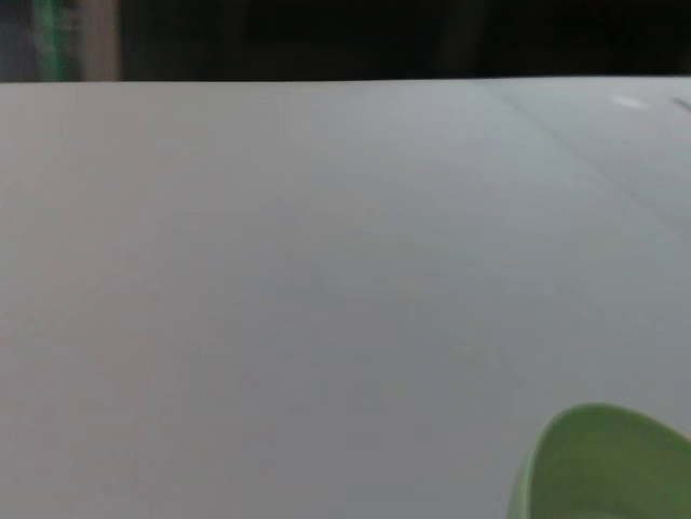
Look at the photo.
1. i need the depth for the spot at pixel column 357, row 413
(in cm)
Around 24.0cm.
2. Could you work out the distance between the spot at pixel column 253, row 427 and the spot at pixel column 587, row 394? (in cm)
Around 13.2cm.
3. does the spot at pixel column 577, row 382 sit further than 50cm away from the lens
Yes or no?
No.
4. please estimate depth for the spot at pixel column 529, row 433
(in cm)
Around 24.3cm.
5. what depth is the spot at pixel column 587, row 394 at
(in cm)
Around 26.2cm.
6. Give me the depth of the spot at pixel column 369, row 396. (in cm)
Around 24.7cm.
7. At what distance from the camera does the spot at pixel column 253, row 427 appear? (in cm)
Around 23.0cm.
